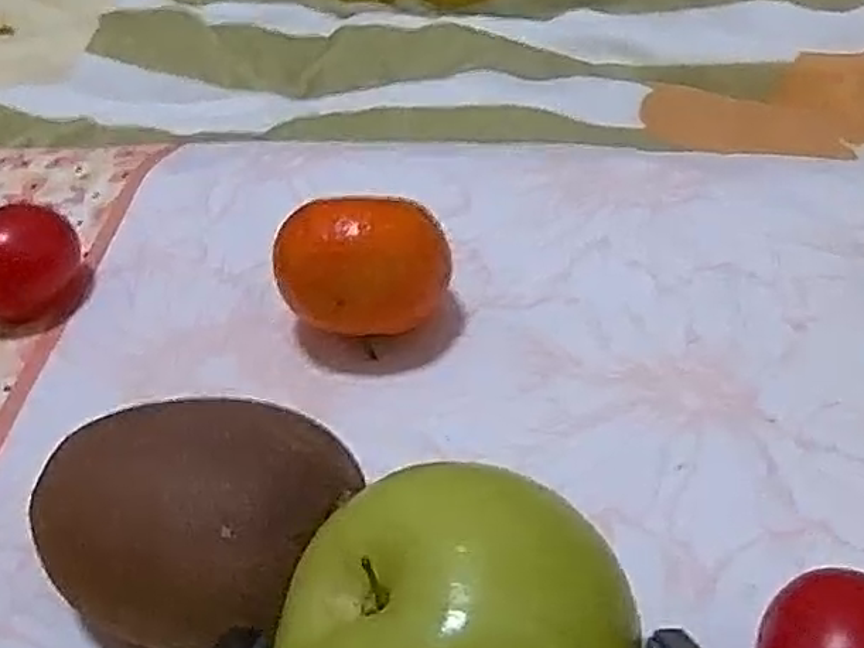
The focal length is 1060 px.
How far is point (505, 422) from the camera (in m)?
0.222
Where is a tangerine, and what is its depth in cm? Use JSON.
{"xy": [359, 261], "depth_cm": 22.4}
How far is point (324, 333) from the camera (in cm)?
24.7
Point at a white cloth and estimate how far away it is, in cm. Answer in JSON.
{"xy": [716, 408], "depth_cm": 22.0}
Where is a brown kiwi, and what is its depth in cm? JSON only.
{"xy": [190, 525], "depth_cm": 16.7}
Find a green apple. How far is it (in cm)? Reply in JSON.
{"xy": [458, 641], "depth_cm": 11.9}
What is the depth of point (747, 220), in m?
0.266
